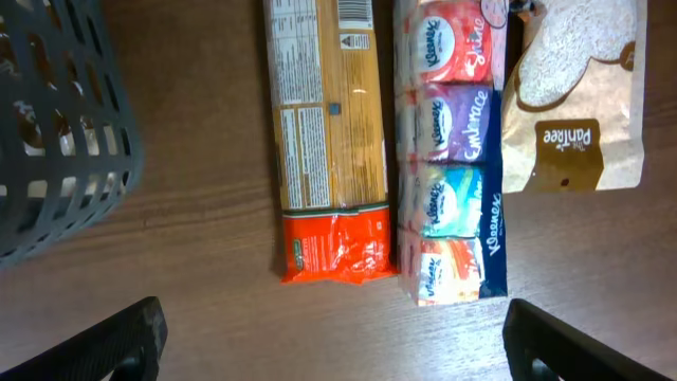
For the fingertips to meet the brown bag at (577, 106), what sideways, vertical and forward/back shift is required? [millimeters] Roughly is fine.
Answer:
right: 208 mm, then up: 14 mm, then forward: 228 mm
How far is the tissue pack at (454, 149) from my fingertips? [millimeters] Roughly is fine.
Answer:
180 mm
How far are the gripper fingertips from the pasta packet at (326, 139)? [millimeters] Roughly is fine.
Answer:
179 mm
